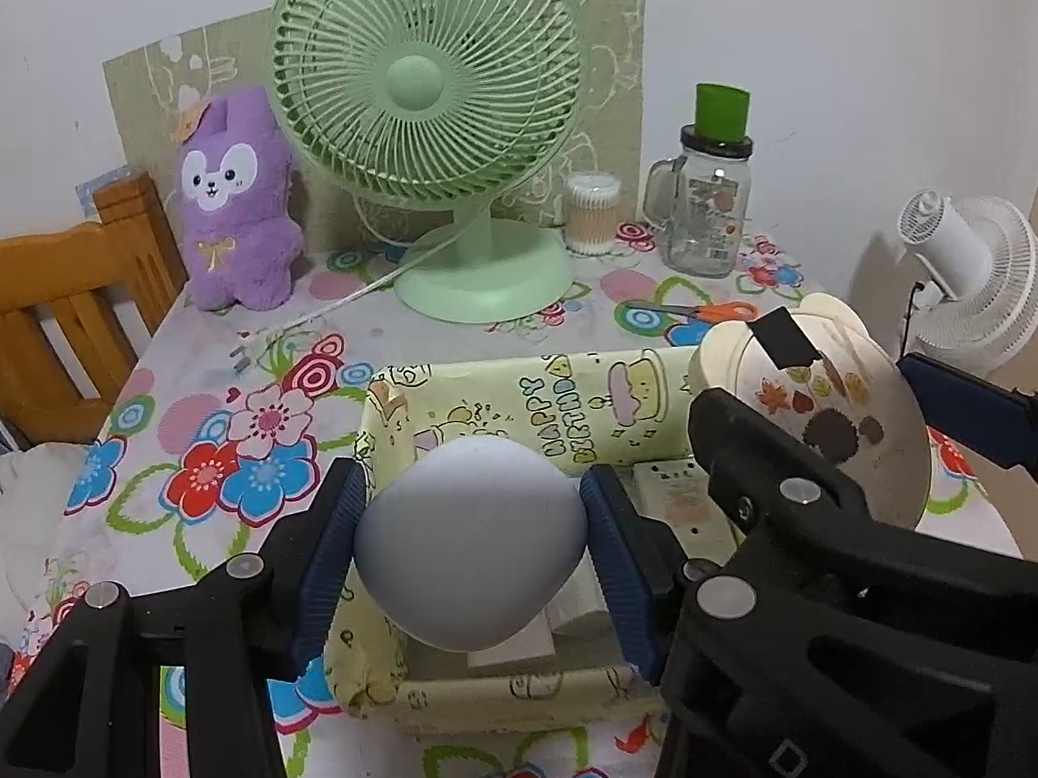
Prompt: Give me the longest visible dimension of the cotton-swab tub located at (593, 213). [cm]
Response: 8.8cm

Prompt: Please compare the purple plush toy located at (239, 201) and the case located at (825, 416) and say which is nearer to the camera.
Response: the case

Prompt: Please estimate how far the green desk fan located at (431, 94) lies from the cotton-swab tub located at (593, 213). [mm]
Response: 260mm

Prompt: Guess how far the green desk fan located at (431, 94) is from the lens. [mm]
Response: 276mm

